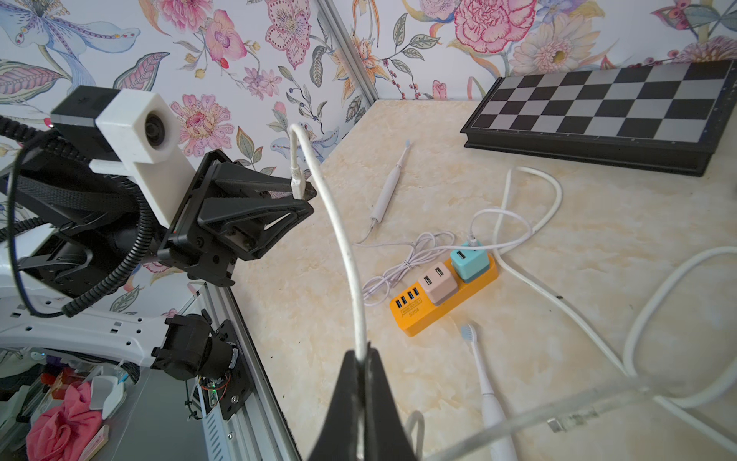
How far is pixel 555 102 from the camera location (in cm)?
43.7

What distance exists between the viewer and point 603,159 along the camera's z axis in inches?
14.76

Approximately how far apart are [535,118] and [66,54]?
0.875 m

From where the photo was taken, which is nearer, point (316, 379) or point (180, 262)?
point (180, 262)

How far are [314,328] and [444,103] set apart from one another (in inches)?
23.14

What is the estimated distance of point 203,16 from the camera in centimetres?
59.3

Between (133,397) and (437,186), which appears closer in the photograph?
(437,186)

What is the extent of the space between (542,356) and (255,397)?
45.2 cm

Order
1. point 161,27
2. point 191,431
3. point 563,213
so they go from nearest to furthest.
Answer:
point 563,213 < point 191,431 < point 161,27

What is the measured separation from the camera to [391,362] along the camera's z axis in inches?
14.68

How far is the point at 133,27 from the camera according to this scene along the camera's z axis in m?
0.532

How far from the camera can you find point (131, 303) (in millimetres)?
677

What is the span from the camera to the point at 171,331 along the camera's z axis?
436 millimetres

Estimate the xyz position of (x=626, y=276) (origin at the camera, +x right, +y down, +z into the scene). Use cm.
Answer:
(30.6, 5.9, 29.5)

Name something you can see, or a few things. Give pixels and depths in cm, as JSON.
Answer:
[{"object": "orange power strip", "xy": [421, 317], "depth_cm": 35.6}]

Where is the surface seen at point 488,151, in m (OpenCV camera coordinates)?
(0.251, -0.127, 0.502)

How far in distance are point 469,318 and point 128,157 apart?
0.384m

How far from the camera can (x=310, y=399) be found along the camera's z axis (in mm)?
407
